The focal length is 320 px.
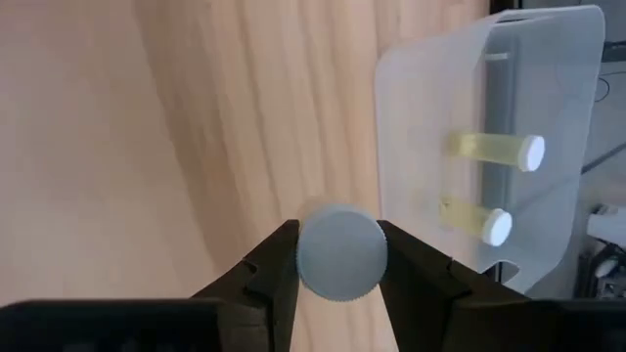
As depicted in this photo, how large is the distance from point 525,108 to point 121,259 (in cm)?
33.3

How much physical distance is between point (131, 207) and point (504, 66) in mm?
332

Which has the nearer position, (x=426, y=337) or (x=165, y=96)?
(x=426, y=337)

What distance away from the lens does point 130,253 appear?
16.6 centimetres

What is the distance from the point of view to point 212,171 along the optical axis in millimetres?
180

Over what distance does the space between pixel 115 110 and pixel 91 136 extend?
0.016m

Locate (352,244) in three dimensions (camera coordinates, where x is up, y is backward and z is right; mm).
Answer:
(-19, -90, 12)

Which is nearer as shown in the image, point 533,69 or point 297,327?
point 297,327

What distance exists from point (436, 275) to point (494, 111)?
299 millimetres

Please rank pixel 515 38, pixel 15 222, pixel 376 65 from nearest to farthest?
1. pixel 15 222
2. pixel 376 65
3. pixel 515 38

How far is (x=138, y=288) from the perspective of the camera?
0.565ft

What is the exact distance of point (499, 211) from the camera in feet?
0.770

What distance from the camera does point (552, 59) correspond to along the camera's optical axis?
0.249 metres

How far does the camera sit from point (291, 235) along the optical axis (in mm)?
91

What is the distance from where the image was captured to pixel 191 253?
0.184 m

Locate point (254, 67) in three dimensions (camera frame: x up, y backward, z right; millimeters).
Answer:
(62, -180, -32)

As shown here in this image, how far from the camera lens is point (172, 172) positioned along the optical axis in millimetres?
169
